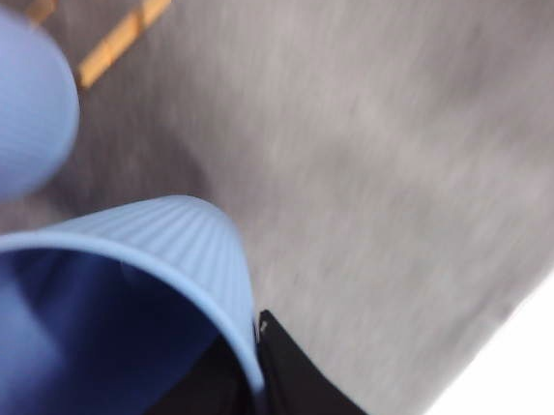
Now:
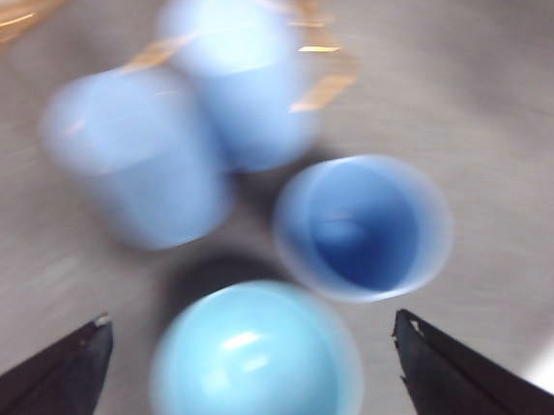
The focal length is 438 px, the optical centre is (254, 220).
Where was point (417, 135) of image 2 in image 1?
[281, 87]
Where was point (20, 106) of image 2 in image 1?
out of view
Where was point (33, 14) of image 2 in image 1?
out of view
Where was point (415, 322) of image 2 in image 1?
on the gripper
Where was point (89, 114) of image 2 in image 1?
out of view
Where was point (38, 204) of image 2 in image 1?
out of view
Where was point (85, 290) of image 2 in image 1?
out of view
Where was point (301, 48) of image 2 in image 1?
out of view
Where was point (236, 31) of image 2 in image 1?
out of view
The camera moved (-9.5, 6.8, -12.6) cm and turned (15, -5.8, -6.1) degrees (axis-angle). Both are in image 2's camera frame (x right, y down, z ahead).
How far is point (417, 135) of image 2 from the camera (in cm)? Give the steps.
Match in image 1: (281, 87)
Lens distortion: small
Without the rotation = (281, 87) rotated by (-15, 5.8, 6.1) degrees = (332, 210)
Parallax in x = 332 - 417 = -85 px
Pixels from centre = 332 - 254 = 78 px
Depth = (focal length · move right - pixels from centre · move ahead) / parallax = (438 · (-9.5) - 78 · (-12.6)) / (-85) = (-4161 - (-982.8)) / (-85) = -3178.2 / (-85) = 37.4 cm
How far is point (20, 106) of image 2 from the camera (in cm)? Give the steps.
Match in image 1: out of view, so can't triangulate
Depth by eye ≈ 39.5 cm
